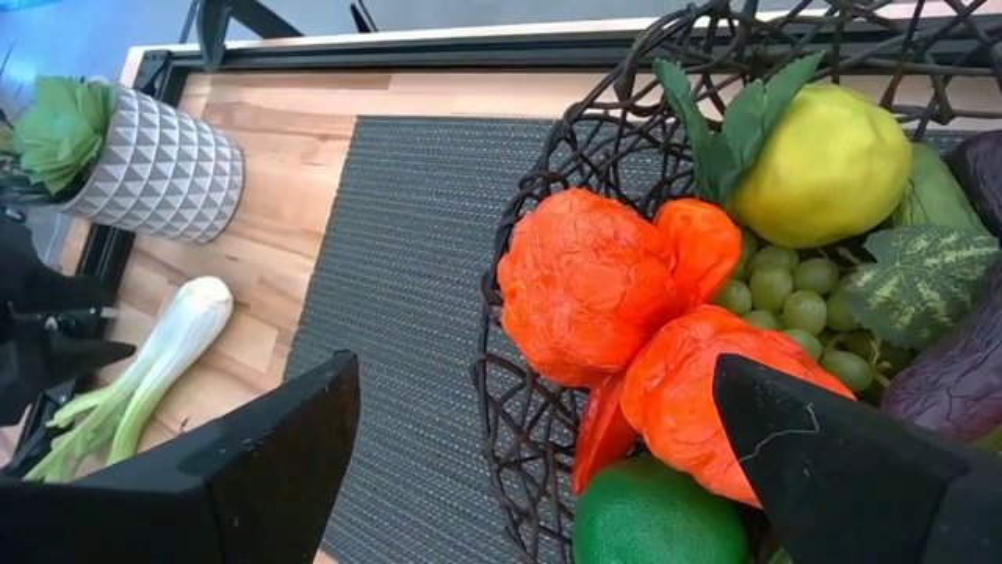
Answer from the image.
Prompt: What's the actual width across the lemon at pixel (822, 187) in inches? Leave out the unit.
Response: 2.3

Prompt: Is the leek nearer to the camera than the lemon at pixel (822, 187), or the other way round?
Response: lemon

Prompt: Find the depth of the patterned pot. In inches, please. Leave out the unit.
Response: 18.3

